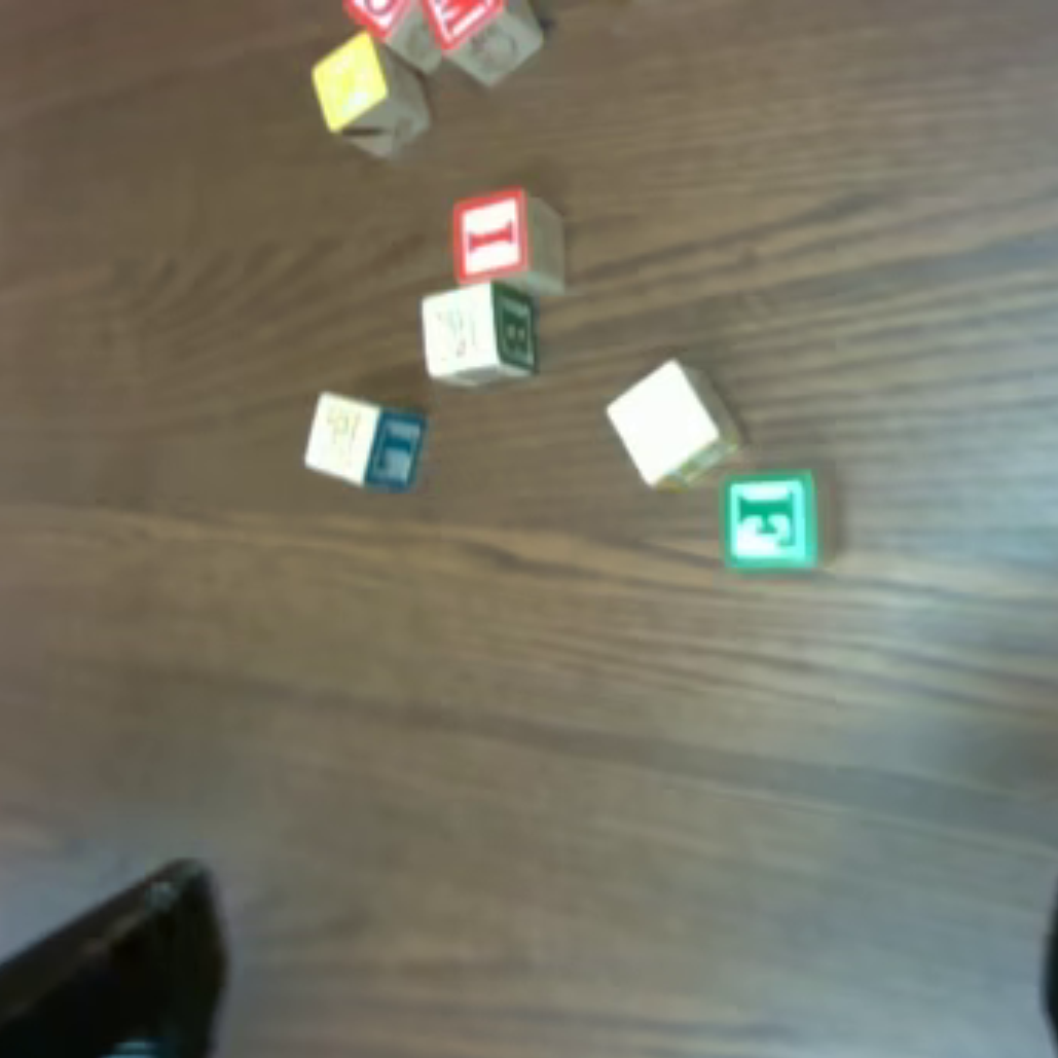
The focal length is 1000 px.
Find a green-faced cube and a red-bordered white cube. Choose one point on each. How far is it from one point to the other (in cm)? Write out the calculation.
Green-faced cube: pixel (476, 319), depth ≈ 35.8 cm
Red-bordered white cube: pixel (504, 220), depth ≈ 35.4 cm
Offset in the image plane ≈ 3.6 cm
Depth offset = 35.8 - 35.4 = 0.4 cm
Total distance = sqrt(offset in the image plane^2 + depth offset^2) = sqrt(3.6^2 + 0.4^2) = 3.6 cm
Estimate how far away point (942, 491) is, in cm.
31.9
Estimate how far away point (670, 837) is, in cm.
35.7
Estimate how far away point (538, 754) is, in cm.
38.0
